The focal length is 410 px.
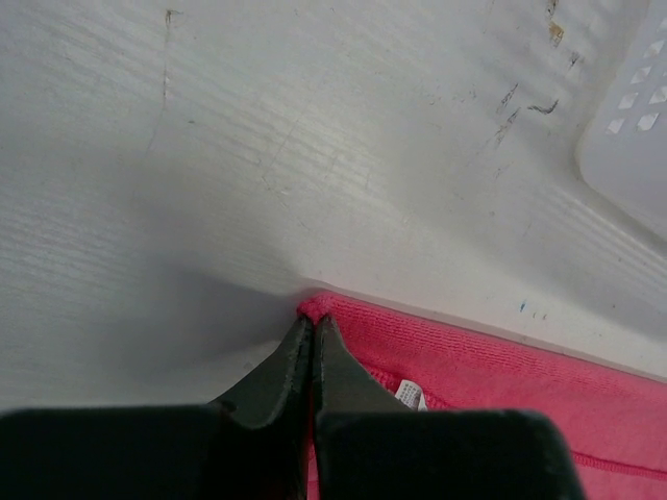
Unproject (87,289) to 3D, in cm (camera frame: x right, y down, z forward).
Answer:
(-7.6, 1.1, 12.1)

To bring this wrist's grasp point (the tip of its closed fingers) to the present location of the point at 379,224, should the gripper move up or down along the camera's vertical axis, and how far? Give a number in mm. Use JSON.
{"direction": "up", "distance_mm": 35}

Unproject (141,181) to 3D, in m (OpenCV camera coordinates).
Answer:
(-0.058, -0.021, 0.119)

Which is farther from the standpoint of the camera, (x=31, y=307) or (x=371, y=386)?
(x=31, y=307)

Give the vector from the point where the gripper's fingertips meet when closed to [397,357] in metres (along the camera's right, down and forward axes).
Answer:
(0.032, 0.019, 0.021)

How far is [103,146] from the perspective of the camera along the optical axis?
11.3 centimetres

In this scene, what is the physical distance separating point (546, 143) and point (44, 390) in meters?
0.206

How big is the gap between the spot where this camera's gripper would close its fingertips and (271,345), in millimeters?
20

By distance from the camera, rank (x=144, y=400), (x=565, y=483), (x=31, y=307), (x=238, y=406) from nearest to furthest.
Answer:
(x=565, y=483) < (x=238, y=406) < (x=31, y=307) < (x=144, y=400)

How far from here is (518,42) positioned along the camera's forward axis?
15.3 centimetres

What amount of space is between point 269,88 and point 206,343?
8.7 cm

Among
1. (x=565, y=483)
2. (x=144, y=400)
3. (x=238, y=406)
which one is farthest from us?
(x=144, y=400)

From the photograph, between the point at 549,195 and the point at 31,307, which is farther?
the point at 549,195

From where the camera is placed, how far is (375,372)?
16.6 cm

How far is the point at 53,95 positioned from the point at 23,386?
8.6cm

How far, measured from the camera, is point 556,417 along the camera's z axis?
0.733 ft

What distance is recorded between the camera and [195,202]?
126mm

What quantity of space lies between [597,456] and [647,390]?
0.171ft

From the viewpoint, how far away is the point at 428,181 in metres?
0.156

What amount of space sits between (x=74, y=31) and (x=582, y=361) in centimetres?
25.8

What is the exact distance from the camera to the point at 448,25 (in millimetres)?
141

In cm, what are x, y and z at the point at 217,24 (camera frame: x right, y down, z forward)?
(-3.5, -6.5, 11.5)

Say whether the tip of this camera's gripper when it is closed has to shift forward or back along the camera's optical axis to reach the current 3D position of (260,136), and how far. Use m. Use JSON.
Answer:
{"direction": "back", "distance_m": 0.020}

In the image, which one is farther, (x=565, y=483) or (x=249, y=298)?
(x=249, y=298)

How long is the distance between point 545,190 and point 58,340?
19.4cm

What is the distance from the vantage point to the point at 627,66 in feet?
0.532

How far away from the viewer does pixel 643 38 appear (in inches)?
6.38
